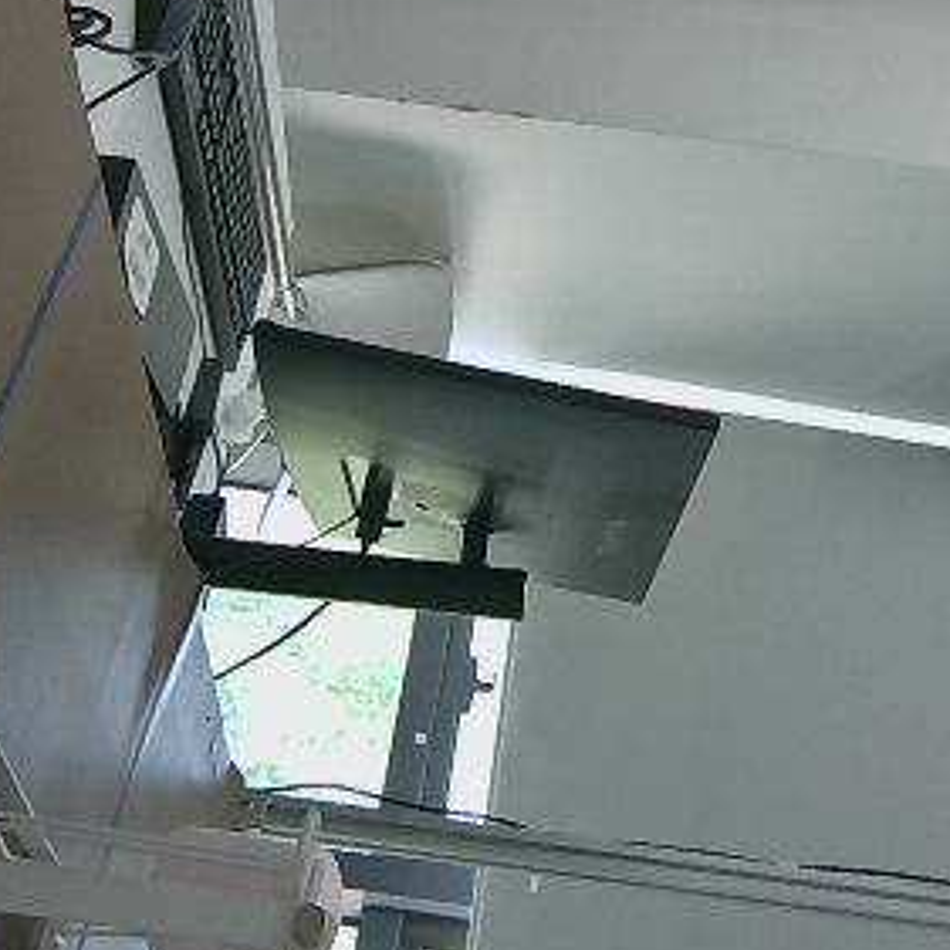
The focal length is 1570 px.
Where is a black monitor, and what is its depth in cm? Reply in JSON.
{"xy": [444, 461], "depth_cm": 116.2}
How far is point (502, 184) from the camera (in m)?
2.538
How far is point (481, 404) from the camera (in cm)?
105.7
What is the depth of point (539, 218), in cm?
259.6
